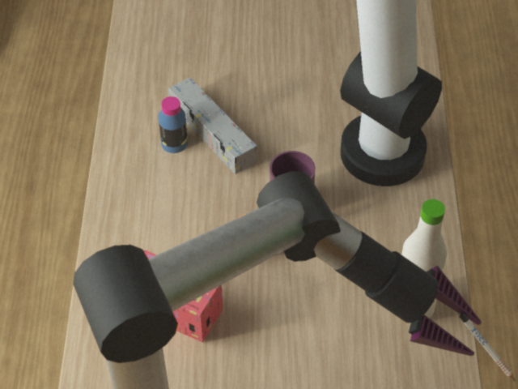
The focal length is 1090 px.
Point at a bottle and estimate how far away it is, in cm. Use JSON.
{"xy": [172, 126], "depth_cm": 172.1}
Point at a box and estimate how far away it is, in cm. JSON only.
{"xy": [214, 126], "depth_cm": 175.3}
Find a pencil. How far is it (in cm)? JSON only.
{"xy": [486, 345], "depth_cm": 127.3}
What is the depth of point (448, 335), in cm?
124.3
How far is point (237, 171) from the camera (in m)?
1.741
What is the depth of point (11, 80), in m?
3.122
